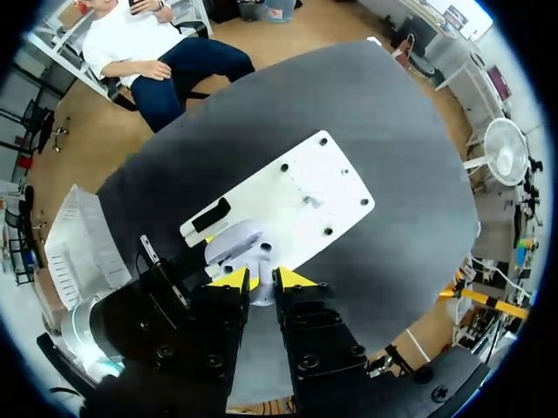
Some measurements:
In this image, the depth of the surface at (404, 121) is roughly 29.7 cm.
The surface at (370, 272) appears at a camera distance of 28.1 cm.
The z-distance from the camera to the surface at (255, 93) is 30.2 cm.
Looking through the camera, the surface at (230, 70) is about 63.5 cm away.
The surface at (212, 77) is at a depth of 105.1 cm.
Comparing how far the surface at (346, 303) and the surface at (235, 286) are from the camera, the nearer is the surface at (235, 286).
